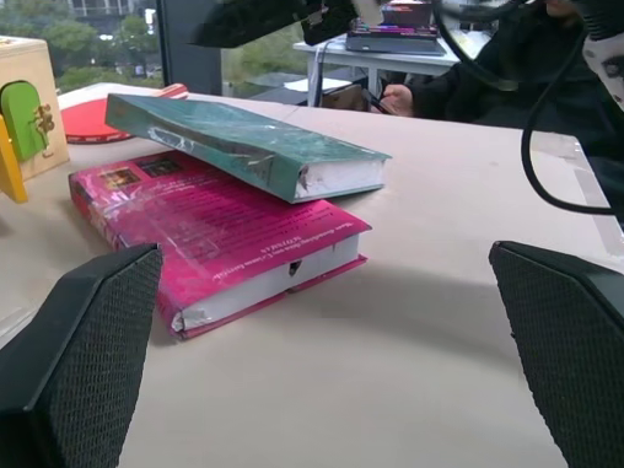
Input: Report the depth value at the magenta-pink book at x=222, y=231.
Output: Seen from the camera, the magenta-pink book at x=222, y=231 lies at a depth of 342 mm.
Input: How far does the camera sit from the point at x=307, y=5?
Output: By my estimate, the point at x=307, y=5 is 274 mm from the camera.
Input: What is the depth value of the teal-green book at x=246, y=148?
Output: From the viewpoint of this photo, the teal-green book at x=246, y=148 is 382 mm away.
